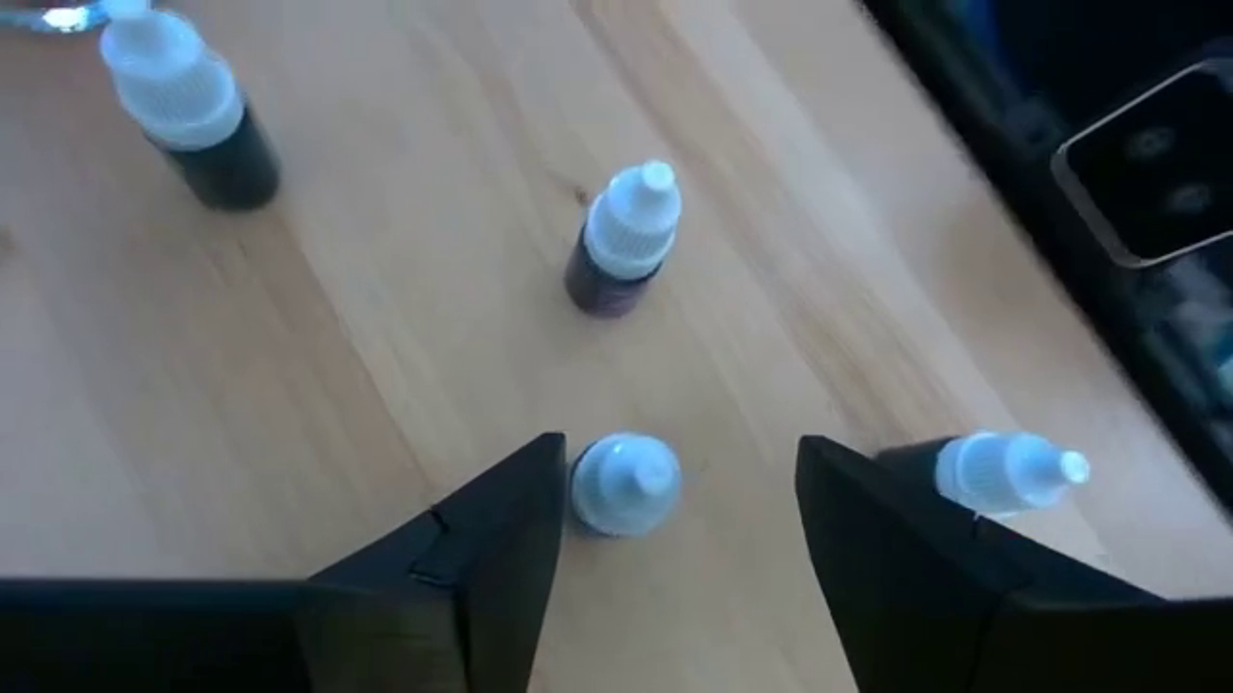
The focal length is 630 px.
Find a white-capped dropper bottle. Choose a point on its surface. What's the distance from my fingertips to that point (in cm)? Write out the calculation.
Where the fingertips would meet: at (680, 461), depth ~ 11.0 cm
White-capped dropper bottle: at (182, 97), depth ~ 10.5 cm
Ahead = object depth - fingertip depth = 10.5 - 11.0 = -0.5 cm
Right of the fingertips ~ -8.5 cm
Down from the fingertips ~ -6.3 cm
Straight-line distance = sqrt(ahead**2 + right**2 + down**2) = sqrt((-0.5)**2 + (-8.5)**2 + (-6.3)**2) = 10.6 cm
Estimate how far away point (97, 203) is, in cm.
13.1
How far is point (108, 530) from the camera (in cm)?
11.6
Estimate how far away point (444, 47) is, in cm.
16.2
